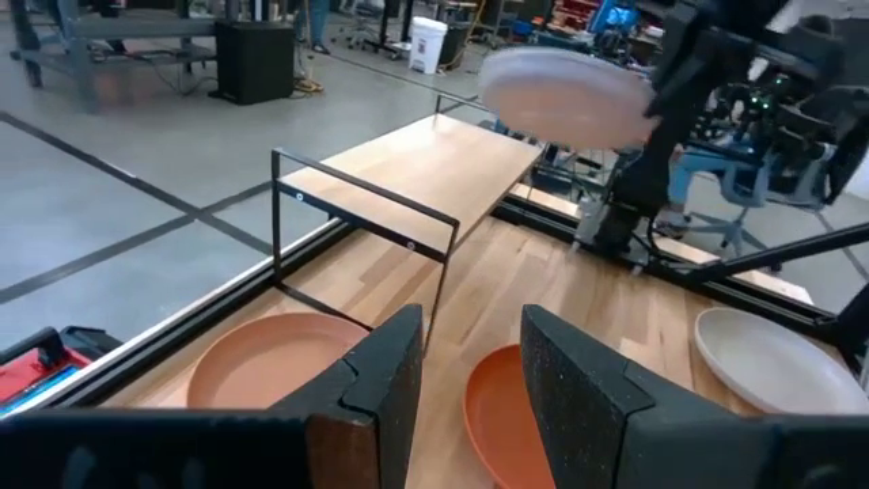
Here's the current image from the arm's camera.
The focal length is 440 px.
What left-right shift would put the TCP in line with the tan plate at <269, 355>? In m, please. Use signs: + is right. -0.182
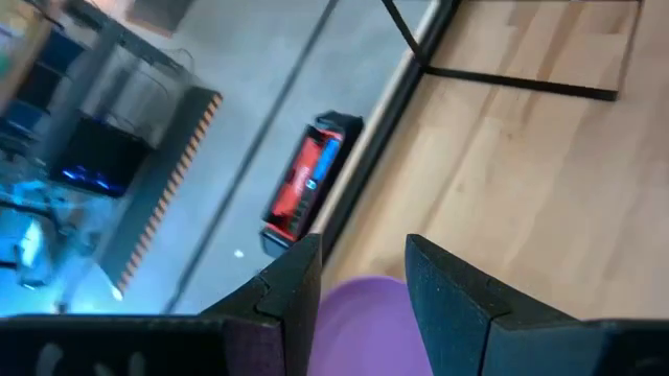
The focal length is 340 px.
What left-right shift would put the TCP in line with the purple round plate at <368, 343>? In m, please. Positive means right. +0.024
